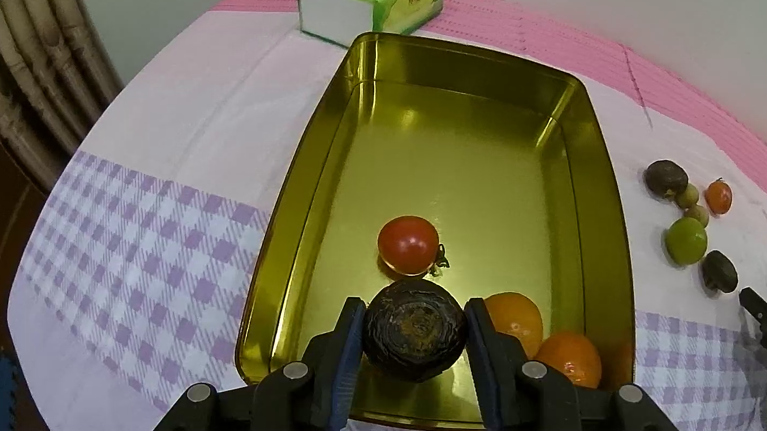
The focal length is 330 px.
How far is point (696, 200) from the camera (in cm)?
22.2
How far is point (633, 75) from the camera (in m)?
0.331
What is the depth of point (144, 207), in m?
0.182
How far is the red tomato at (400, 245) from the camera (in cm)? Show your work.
True size ≈ 3.2 cm
Endpoints: (377, 245), (439, 245)
Size in pixels = 439 - 377 = 62 px
Depth = focal length · true size / size in pixels = 330 · 3.2 / 62 = 17.0 cm
